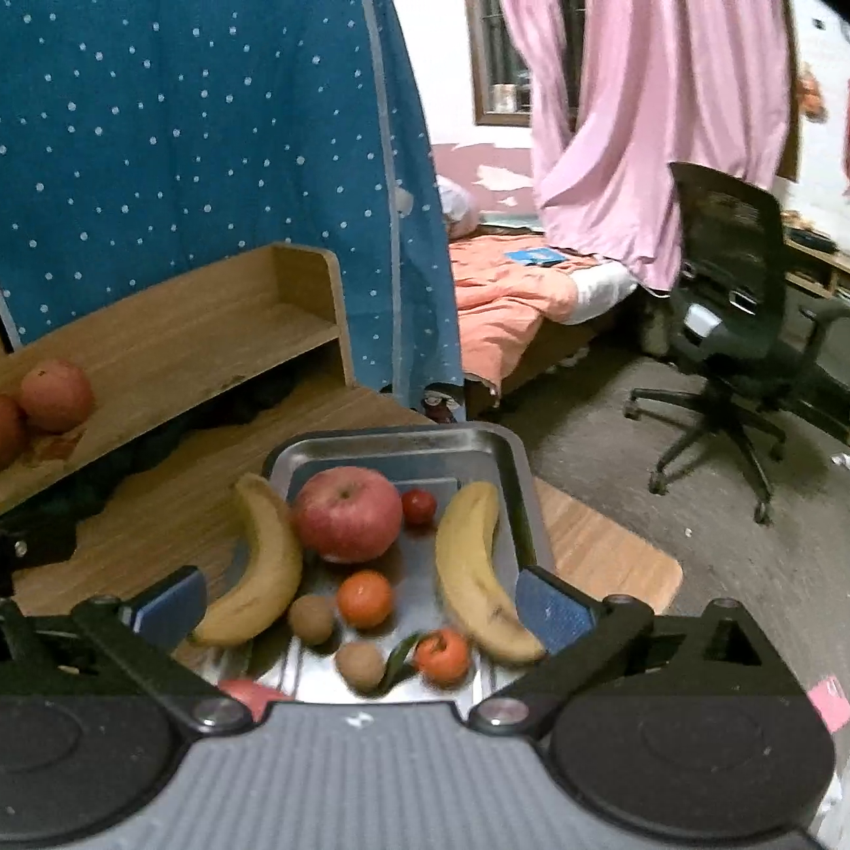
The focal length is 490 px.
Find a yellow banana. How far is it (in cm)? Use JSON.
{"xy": [481, 606], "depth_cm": 24.5}
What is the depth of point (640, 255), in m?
1.606
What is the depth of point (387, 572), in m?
0.306
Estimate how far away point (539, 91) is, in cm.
172.6
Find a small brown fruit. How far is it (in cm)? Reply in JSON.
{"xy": [310, 618], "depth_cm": 26.1}
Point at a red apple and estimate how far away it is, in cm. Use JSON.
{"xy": [347, 514], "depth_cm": 28.1}
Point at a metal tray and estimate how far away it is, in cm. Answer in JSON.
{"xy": [438, 458], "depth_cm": 38.4}
